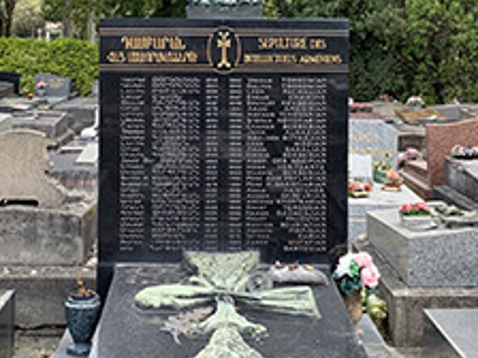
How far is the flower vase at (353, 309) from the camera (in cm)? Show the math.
Edge pixels: (348, 293), (357, 326)
Physical span ≈ 27.6 cm
Apparent span = √((357 - 348)² + (326 - 293)²) = 34 px
Focal length ≈ 820 px
Depth = focal length × physical span / apparent span = 820 × 27.6 / 34 = 665.6 cm
